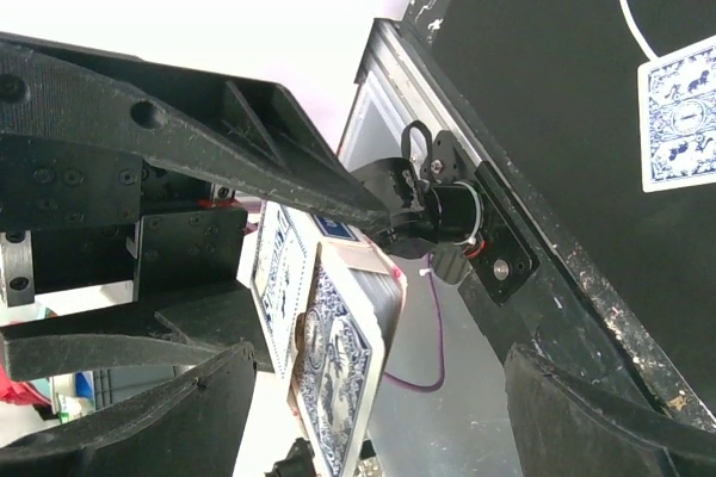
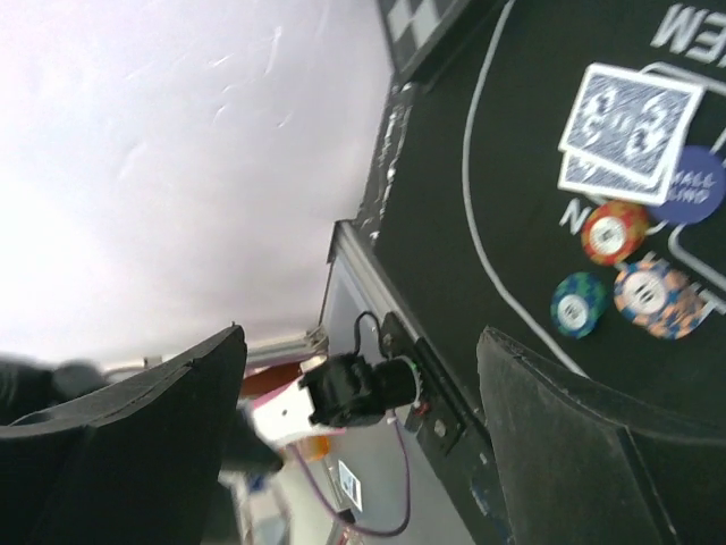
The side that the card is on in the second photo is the right.
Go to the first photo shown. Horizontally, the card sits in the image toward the right.
